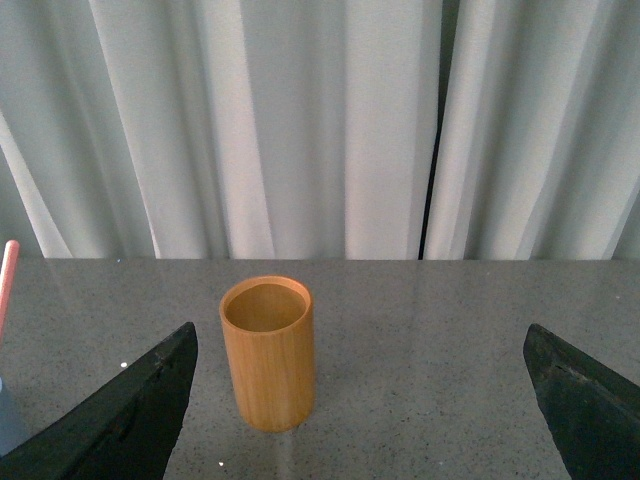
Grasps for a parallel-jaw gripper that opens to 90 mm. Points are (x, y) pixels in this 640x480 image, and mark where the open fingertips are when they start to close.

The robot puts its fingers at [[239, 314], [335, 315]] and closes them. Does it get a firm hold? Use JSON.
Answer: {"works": false, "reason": "finger_hits_object"}

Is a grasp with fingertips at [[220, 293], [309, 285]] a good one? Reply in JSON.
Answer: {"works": false, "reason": "misses"}

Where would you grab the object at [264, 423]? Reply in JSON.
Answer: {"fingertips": [[218, 331], [318, 319]]}

